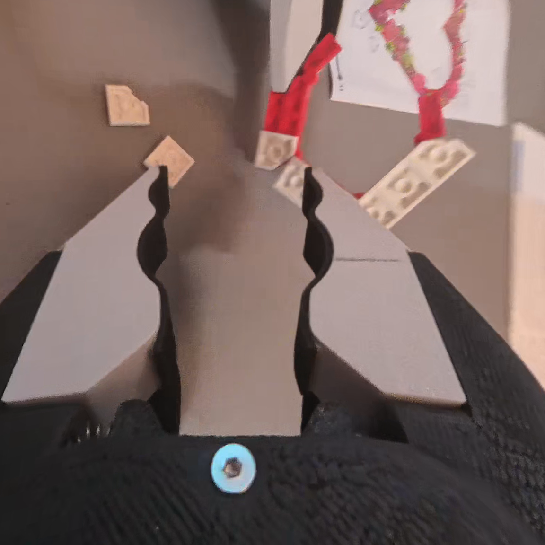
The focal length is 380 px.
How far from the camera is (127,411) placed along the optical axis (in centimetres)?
6.3

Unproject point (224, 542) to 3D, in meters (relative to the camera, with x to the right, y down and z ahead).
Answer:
(-0.006, 0.030, 0.050)

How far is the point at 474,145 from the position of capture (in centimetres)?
27.4

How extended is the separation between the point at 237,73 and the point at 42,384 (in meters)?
0.159

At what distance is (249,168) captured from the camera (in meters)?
0.179

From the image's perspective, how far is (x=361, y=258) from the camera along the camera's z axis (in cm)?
9.4

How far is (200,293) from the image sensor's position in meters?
0.171

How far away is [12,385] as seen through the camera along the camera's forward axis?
0.212ft

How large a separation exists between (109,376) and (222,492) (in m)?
0.027

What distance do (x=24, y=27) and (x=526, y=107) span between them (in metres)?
0.355

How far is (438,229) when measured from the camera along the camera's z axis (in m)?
0.257

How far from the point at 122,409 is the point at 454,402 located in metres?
0.053

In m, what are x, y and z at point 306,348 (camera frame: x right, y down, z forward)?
(0.006, 0.013, 0.078)

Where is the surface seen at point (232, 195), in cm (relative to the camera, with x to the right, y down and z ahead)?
(-1.9, -3.8, 17.5)

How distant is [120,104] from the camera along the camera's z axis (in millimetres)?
140

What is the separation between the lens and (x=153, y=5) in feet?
0.479

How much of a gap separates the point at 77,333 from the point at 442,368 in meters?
0.067
